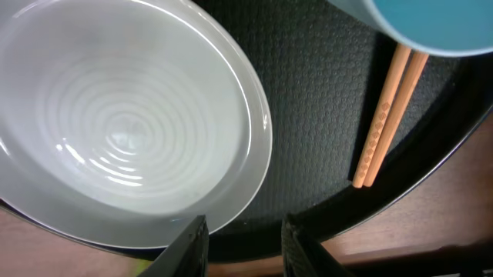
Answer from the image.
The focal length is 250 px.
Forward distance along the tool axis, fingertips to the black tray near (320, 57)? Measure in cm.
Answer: It's 8.6cm.
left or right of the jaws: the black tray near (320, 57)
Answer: right
